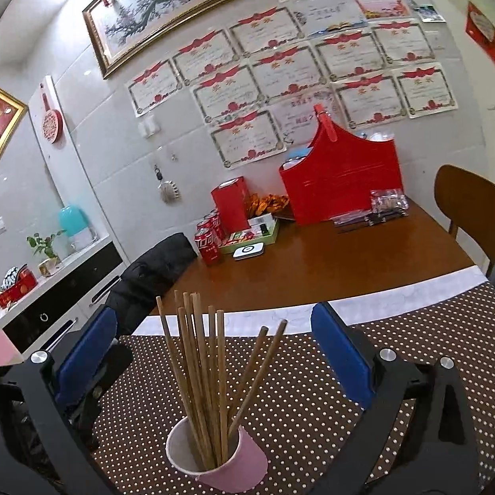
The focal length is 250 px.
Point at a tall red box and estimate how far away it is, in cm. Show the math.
Location: (231, 194)
Edges: (218, 211), (246, 201)
Span in the image = sqrt((246 - 218)^2 + (211 - 201)^2) = 30 px
True span: about 11.5 cm
Distance = focal length * true span / span in the image = 250 * 11.5 / 30 = 95.8 cm
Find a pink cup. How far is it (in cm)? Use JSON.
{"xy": [180, 439], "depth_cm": 18.8}
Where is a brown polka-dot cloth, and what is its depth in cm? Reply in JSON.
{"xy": [302, 418], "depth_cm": 24.1}
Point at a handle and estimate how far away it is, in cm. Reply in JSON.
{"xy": [70, 321], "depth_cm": 105.0}
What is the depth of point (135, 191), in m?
1.248
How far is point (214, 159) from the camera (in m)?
1.022
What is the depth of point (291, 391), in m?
0.290
